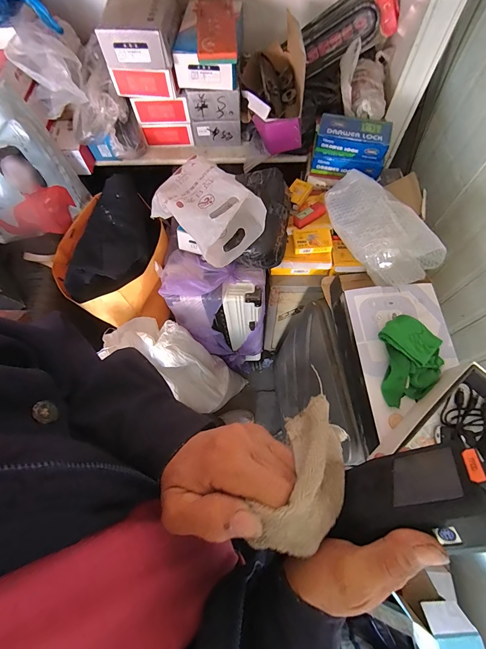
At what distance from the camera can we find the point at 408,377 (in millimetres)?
566

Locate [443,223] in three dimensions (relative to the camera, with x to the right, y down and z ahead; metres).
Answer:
(0.538, -0.272, 0.825)

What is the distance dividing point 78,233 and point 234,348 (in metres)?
0.593

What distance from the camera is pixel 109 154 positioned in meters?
0.816

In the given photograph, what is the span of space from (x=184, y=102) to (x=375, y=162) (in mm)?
483

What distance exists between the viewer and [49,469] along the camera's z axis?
179mm

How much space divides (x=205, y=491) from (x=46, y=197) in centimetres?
77.5

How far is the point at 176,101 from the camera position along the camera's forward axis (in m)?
0.740

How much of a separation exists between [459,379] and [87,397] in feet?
1.907

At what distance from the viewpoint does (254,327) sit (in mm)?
918

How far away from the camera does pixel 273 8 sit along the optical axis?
28.67 inches

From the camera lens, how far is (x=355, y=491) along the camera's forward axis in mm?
251

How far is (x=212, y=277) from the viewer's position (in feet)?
2.557

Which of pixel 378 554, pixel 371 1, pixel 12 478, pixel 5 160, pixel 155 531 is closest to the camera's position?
pixel 12 478

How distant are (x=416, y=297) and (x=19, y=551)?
698 millimetres

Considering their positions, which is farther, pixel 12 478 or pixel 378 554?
pixel 378 554

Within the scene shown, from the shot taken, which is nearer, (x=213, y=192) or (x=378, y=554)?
(x=378, y=554)

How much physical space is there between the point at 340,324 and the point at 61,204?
2.354 feet

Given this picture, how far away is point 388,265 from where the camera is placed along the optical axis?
642mm

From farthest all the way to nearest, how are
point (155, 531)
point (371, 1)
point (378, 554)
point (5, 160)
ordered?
point (371, 1)
point (5, 160)
point (155, 531)
point (378, 554)

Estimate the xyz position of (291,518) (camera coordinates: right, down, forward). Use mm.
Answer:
(29, 115, 182)

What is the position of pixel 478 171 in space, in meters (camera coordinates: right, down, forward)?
(0.532, -0.344, 0.692)
